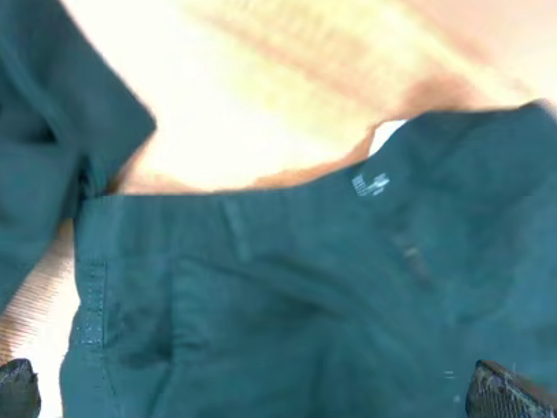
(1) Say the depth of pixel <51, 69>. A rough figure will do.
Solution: 24 centimetres
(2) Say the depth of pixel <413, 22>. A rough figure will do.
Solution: 39 centimetres
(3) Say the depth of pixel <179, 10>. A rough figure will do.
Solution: 30 centimetres
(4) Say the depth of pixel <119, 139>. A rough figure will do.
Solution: 26 centimetres
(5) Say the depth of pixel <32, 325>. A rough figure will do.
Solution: 26 centimetres
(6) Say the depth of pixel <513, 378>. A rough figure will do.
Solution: 8 centimetres
